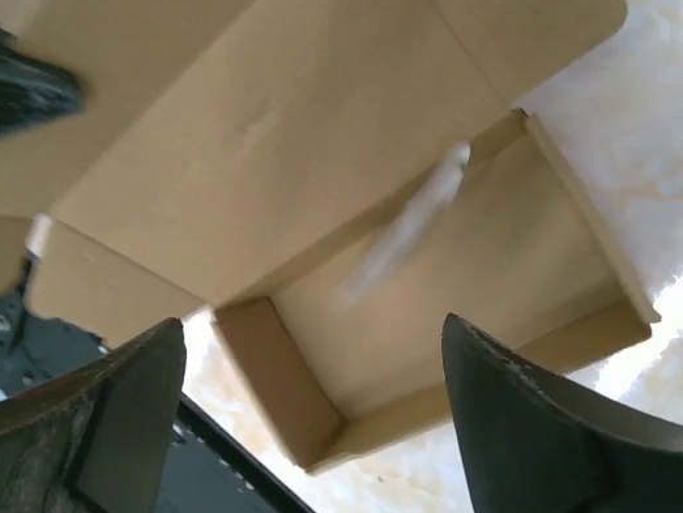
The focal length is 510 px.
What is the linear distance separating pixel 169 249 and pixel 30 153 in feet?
0.239

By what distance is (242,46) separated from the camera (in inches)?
6.52

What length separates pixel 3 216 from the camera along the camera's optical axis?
18.2 centimetres

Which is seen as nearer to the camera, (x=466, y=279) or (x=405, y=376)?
(x=466, y=279)

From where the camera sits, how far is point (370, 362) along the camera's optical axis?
291 millimetres

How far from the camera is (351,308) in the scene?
290mm

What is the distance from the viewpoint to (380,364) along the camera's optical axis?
288 millimetres

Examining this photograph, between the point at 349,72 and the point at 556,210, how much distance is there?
12.2 cm

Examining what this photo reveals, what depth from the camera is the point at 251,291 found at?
10.64 inches

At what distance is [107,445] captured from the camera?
0.092 metres

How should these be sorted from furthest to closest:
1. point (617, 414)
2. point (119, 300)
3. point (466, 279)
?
point (466, 279)
point (119, 300)
point (617, 414)

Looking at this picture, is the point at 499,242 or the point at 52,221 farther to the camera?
the point at 499,242

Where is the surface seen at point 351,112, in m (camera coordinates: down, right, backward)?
(-0.053, 0.004, -0.190)

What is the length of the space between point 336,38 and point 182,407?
0.941ft

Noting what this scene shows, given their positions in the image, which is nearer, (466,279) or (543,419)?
(543,419)

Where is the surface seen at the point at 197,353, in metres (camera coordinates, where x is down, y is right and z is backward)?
(0.065, -0.097, -0.344)

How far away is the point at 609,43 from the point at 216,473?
0.342 meters

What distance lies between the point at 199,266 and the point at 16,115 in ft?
0.349

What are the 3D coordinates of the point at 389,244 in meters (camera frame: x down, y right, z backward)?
(-0.006, 0.026, -0.273)

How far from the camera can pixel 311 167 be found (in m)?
0.207

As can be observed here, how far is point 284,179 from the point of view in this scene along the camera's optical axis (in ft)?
0.687

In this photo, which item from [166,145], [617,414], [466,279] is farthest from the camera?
[466,279]

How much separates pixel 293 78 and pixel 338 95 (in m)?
0.018
